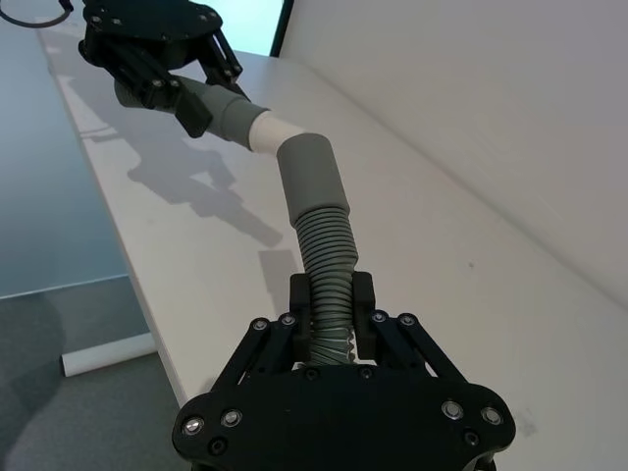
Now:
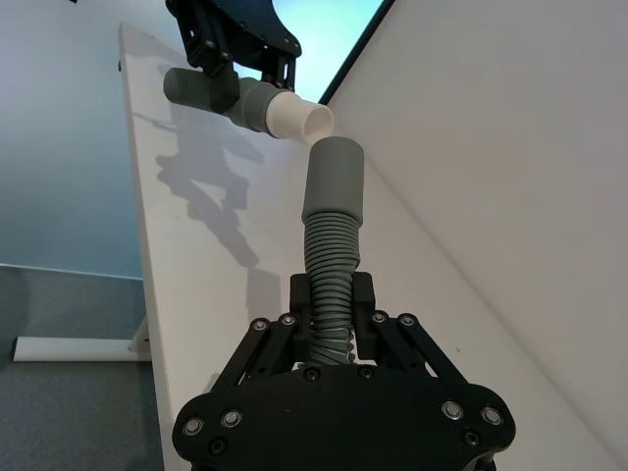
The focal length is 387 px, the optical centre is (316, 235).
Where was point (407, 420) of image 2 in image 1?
on the gripper
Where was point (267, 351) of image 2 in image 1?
on the gripper
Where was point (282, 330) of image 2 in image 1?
on the gripper
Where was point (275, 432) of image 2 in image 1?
on the gripper
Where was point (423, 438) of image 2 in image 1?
on the gripper
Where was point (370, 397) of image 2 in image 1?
on the gripper
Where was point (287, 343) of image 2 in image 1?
on the gripper
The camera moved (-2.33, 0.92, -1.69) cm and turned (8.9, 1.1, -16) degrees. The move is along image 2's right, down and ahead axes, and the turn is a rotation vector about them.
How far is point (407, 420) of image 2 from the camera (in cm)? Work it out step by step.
Match in image 1: it moves with the camera, so can't triangulate
Depth by eye ≈ 10.6 cm
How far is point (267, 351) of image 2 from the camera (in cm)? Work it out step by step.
Match in image 1: it moves with the camera, so can't triangulate
Depth by eye ≈ 14.2 cm
